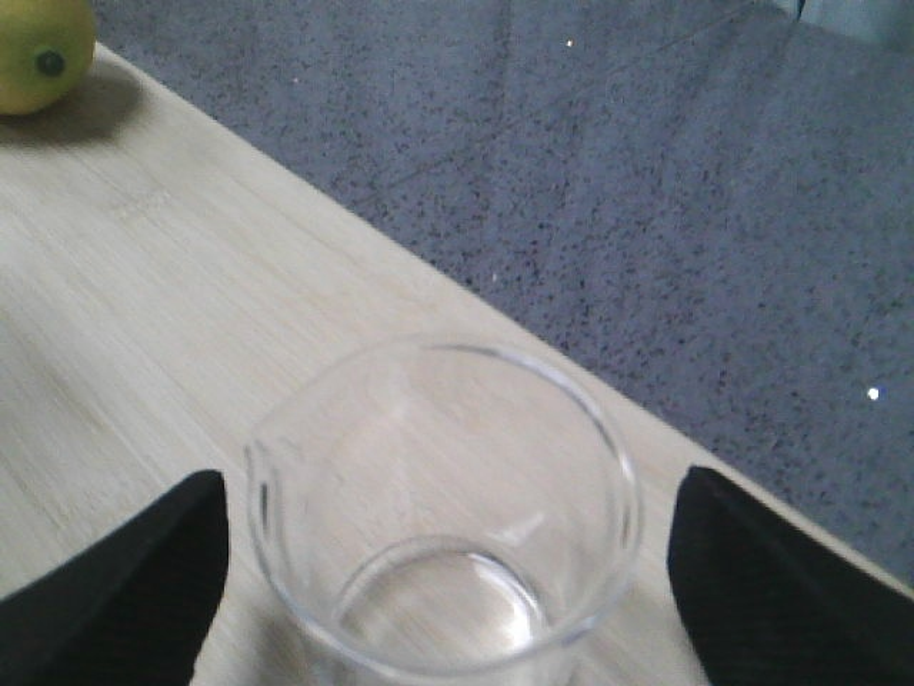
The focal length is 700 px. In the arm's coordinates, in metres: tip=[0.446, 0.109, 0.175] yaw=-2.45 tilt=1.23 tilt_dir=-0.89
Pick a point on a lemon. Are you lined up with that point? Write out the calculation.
Lemon: at (46, 35)
Spot straight below the gripper: (459, 616)
Offset right in the image ≈ -0.133 m
Offset up in the image ≈ 0.170 m
Image right, in the arm's axes = (cos(yaw), sin(yaw)) = (cos(-2.45), sin(-2.45)) = (-0.770, -0.638)
Image up, in the arm's axes = (-sin(yaw), cos(yaw)) = (0.638, -0.770)
Move = offset right × image right + offset up × image up = -0.133 × (-0.770, -0.638) + 0.170 × (0.638, -0.770) = (0.211, -0.046) m
Goal = tip + move = (0.446, 0.109) + (0.211, -0.046) = (0.657, 0.063) m
Distance to move = √(0.211² + (-0.046)²) = 0.216 m
Lined up (within 0.02 m)? 0.216 ≥ 0.02, so no
